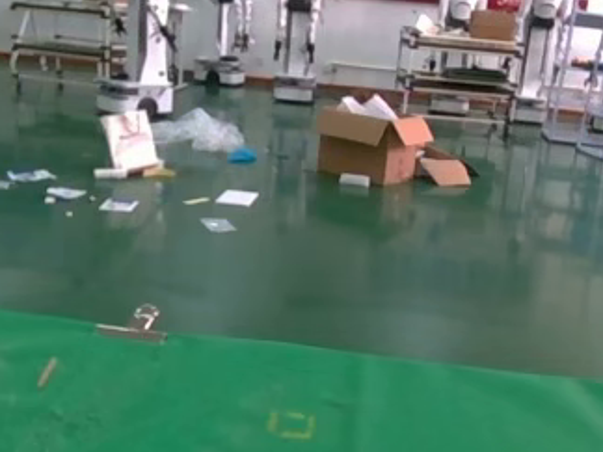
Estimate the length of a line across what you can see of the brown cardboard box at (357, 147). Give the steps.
True size: about 57.7 cm
Edges: (320, 144), (416, 153)
Apparent size = sqrt((416 - 320)^2 + (153 - 144)^2) = 96 px
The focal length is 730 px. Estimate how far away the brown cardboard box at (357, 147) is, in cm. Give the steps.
Distance = focal length * true size / apparent size = 730 * 57.7 / 96 = 438.8 cm
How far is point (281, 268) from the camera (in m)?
3.203
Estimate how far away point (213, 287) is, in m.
2.906
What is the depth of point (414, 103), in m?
6.457
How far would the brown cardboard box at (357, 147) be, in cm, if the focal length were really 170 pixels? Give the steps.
Distance = focal length * true size / apparent size = 170 * 57.7 / 96 = 102.2 cm
